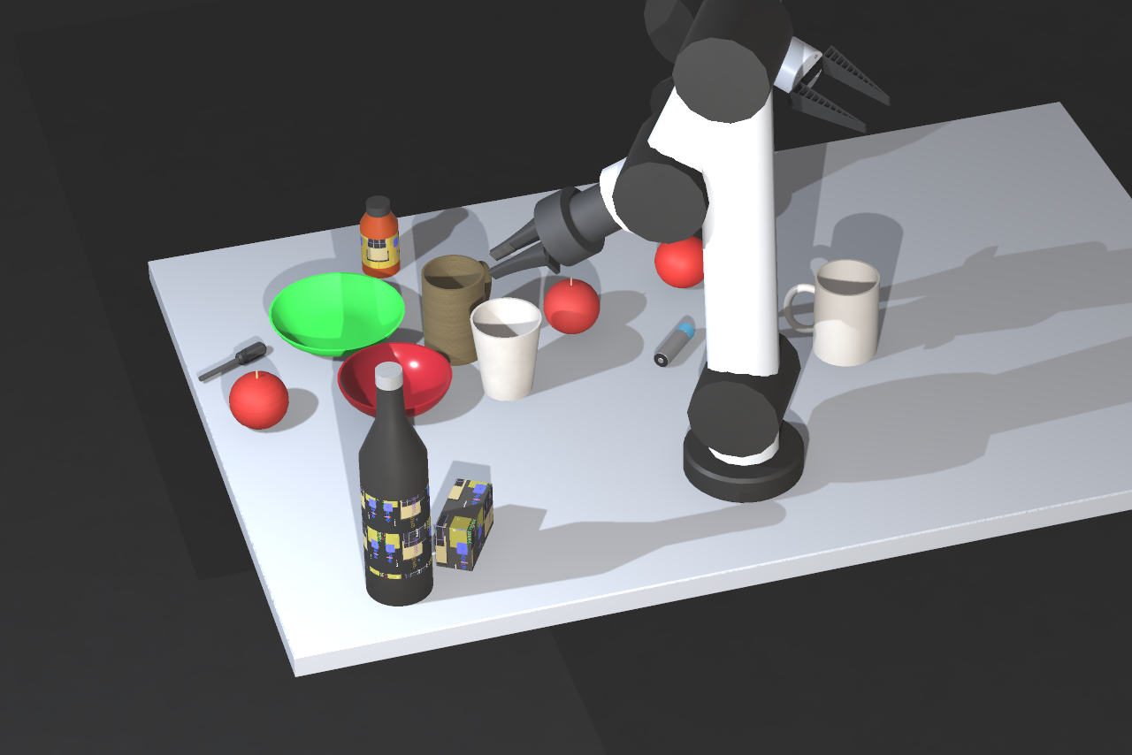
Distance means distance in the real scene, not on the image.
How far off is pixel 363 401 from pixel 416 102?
2098mm

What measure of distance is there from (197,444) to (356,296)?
1.167 meters

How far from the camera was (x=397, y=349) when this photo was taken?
15.533 ft

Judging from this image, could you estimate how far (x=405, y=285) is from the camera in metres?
4.899

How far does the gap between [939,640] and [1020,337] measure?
2.907ft

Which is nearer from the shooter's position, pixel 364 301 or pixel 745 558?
pixel 745 558

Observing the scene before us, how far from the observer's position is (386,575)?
4.369m

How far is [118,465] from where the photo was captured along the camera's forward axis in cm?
592.5

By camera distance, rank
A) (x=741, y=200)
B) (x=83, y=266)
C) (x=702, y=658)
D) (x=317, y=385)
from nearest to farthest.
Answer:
(x=741, y=200) < (x=317, y=385) < (x=702, y=658) < (x=83, y=266)

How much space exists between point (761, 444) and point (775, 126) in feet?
7.315

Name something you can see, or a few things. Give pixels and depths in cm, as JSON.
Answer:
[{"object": "box", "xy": [463, 524], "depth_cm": 441.6}, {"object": "bowl", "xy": [417, 373], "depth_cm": 472.8}]

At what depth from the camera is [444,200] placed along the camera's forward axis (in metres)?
6.490

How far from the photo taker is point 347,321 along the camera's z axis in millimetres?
4831

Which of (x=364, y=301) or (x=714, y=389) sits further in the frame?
(x=364, y=301)

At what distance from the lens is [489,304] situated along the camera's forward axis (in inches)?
184.80

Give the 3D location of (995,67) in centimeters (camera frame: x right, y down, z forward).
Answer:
(74.3, -53.7, 679.7)

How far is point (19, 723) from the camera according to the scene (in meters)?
5.454

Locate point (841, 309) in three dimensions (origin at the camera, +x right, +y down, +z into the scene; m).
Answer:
(0.330, -0.081, 4.698)
